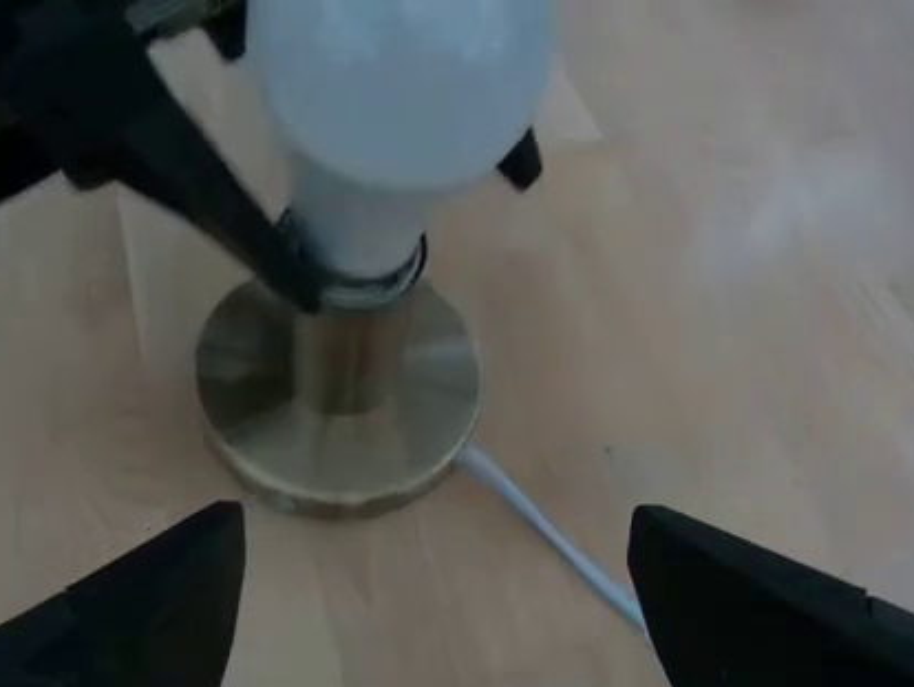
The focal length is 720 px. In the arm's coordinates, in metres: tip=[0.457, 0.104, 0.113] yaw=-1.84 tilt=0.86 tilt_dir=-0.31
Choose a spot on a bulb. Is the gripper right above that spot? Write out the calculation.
Bulb: at (402, 80)
Going straight down, the gripper lands at: (384, 657)
Error right in the image: about -0.005 m, after correcting for the viewing angle (in raw pixels, the point is right of the landing spot)
Error up in the image: about 0.078 m
Image right, in the arm's axes = (cos(yaw), sin(yaw)) = (cos(-1.84), sin(-1.84)) = (-0.266, -0.964)
Image up, in the arm's axes = (-sin(yaw), cos(yaw)) = (0.964, -0.266)
Move = error right * image right + error up * image up = -0.005 * (-0.266, -0.964) + 0.078 * (0.964, -0.266) = (0.077, -0.016) m
Target = tip + move = (0.457, 0.104) + (0.077, -0.016) = (0.534, 0.088) m
Distance to move = sqrt(0.077^2 + (-0.016)^2) = 0.079 m
Lined up (within 0.02 m)? 0.079 >= 0.02, so no
